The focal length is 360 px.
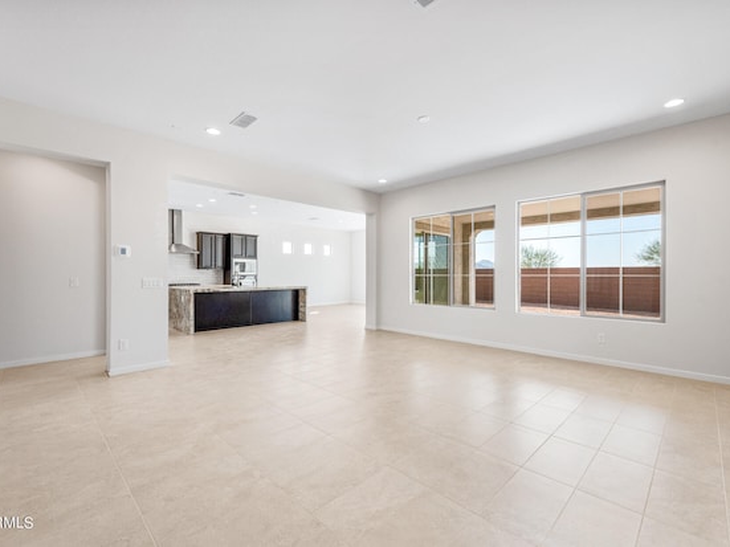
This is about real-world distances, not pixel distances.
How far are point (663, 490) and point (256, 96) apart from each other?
429 centimetres

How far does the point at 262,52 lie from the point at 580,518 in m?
3.63

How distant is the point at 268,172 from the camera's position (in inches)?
220

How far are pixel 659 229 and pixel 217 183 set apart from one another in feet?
19.0

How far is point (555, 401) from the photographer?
334 cm

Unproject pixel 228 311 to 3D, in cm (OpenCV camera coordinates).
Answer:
(-298, 84, 777)

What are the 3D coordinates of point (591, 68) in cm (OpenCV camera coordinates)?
(190, -172, 297)

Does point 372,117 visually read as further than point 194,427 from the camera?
Yes

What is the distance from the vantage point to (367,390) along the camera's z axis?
12.1 ft

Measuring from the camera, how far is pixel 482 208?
603 centimetres

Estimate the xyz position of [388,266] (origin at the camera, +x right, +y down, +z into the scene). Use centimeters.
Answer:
(51, -14, 748)

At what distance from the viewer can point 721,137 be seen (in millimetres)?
3888

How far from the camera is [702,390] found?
369 cm

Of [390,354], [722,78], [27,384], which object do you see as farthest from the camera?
[390,354]

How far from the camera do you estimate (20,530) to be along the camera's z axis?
1683 millimetres

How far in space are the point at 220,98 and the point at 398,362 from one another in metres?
3.74

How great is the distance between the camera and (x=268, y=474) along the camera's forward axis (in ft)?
7.02

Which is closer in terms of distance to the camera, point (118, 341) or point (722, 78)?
point (722, 78)

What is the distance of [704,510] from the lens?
1.82 m

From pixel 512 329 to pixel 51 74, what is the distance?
6.18 meters

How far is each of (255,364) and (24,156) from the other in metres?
4.08

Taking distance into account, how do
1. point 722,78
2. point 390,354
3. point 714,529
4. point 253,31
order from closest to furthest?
point 714,529
point 253,31
point 722,78
point 390,354
